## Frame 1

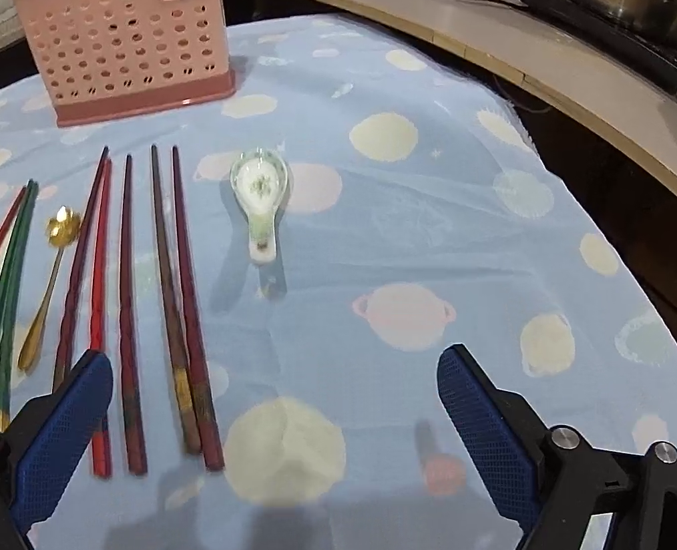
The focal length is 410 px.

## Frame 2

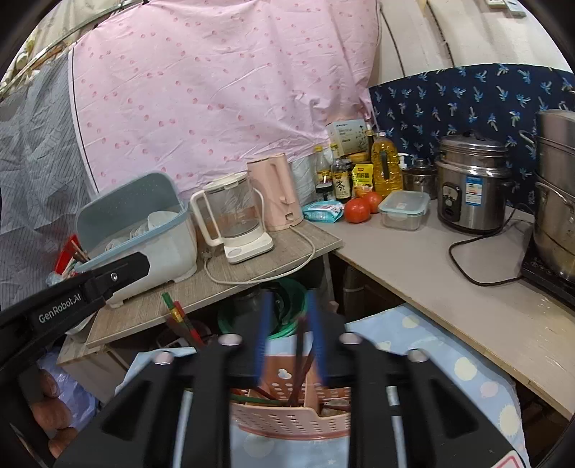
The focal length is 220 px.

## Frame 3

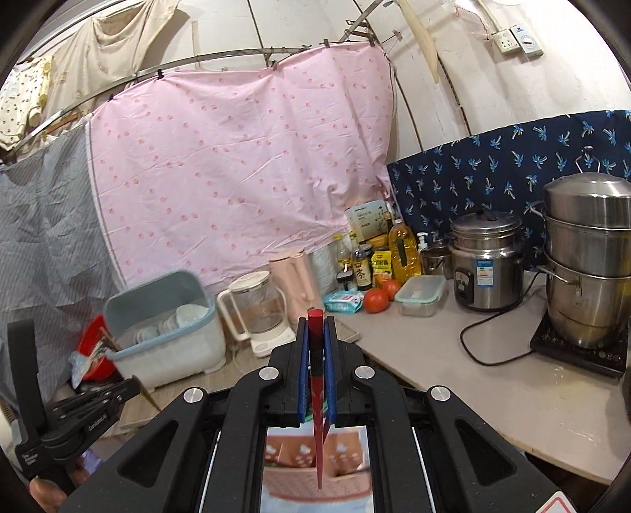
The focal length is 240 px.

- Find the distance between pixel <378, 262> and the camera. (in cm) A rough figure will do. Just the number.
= 97
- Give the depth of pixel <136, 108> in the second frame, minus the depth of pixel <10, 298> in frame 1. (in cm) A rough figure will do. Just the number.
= 34
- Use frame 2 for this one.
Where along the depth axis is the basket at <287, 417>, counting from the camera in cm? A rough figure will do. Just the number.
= 18
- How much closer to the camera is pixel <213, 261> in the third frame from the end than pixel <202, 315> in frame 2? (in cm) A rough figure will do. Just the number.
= 55
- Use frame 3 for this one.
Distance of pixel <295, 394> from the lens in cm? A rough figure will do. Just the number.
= 7
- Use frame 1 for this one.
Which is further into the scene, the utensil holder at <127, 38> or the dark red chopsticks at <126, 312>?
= utensil holder
